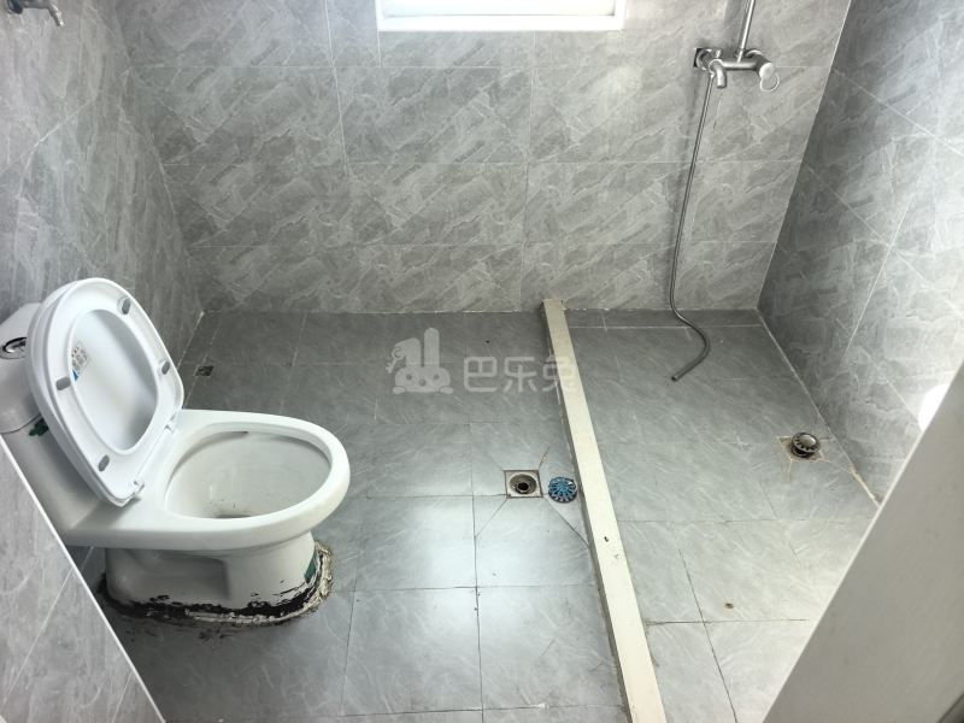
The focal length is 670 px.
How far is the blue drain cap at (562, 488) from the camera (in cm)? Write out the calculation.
Endpoints: (547, 490), (577, 490)
Real span ~ 8.4 cm
Span in the image = 577 - 547 = 30 px
Depth = focal length * real span / span in the image = 670 * 8.4 / 30 = 187.6 cm
